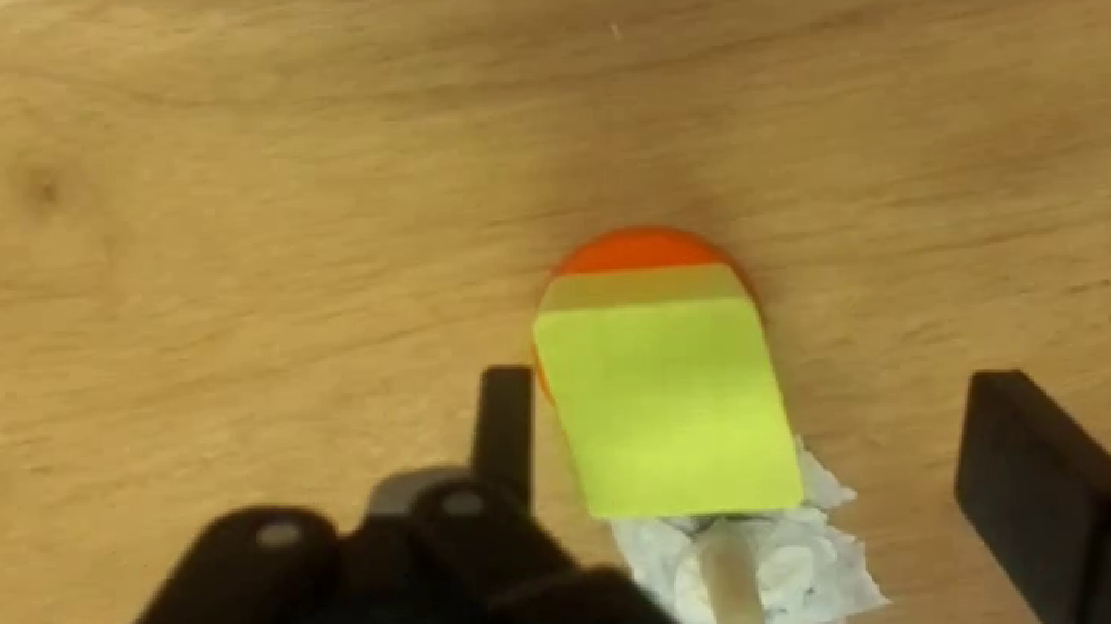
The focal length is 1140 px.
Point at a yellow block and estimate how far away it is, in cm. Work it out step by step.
Pixel: (651, 335)
Edges: (562, 423), (770, 364)
Span in the image = √((770 - 562)² + (423 - 364)²) = 216 px
Actual span ≈ 2.7 cm
Distance = focal length × actual span / span in the image = 1140 × 2.7 / 216 = 14.2 cm
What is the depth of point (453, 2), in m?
0.192
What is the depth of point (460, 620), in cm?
11.2
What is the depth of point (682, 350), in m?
0.143
